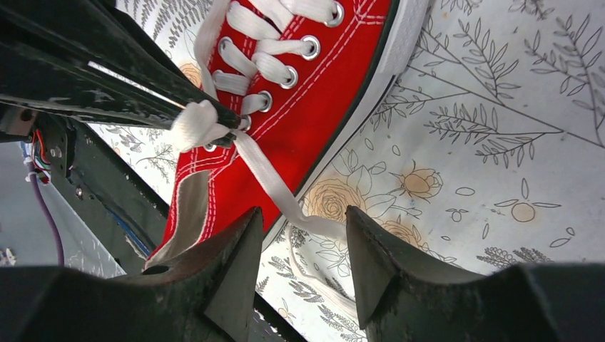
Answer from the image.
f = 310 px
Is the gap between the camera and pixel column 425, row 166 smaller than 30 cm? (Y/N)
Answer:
Y
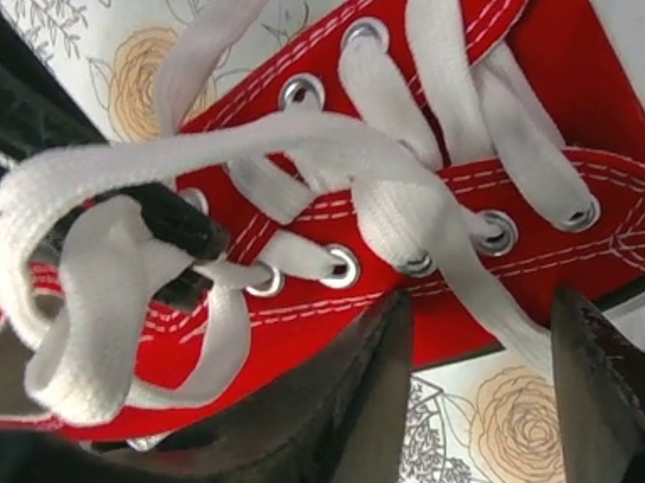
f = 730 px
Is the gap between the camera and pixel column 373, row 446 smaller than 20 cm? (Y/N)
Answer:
Y
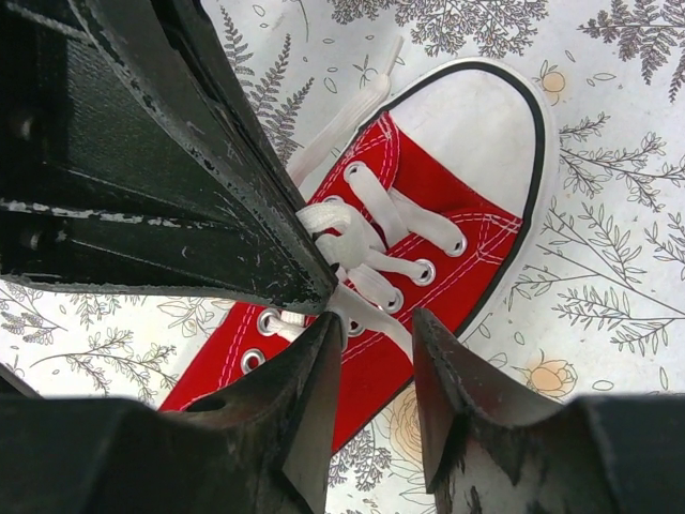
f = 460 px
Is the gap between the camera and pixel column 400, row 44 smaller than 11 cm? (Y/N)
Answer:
N
